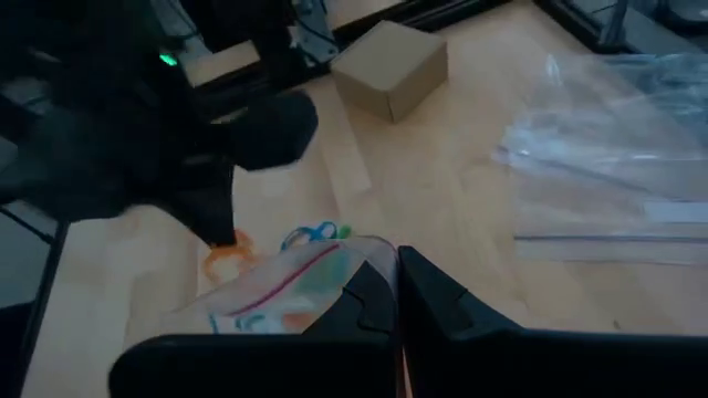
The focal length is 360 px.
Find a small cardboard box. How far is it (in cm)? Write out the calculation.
Position in the image: (389, 70)
Opposite edges: (353, 103), (429, 33)
Span in the image = √((429 − 353)² + (103 − 33)²) = 103 px
Actual span ≈ 12.4 cm
Depth = focal length × actual span ÷ span in the image = 360 × 12.4 ÷ 103 = 43.3 cm
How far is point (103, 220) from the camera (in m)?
0.489
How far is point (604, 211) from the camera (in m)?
0.317
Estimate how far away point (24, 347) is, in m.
0.405
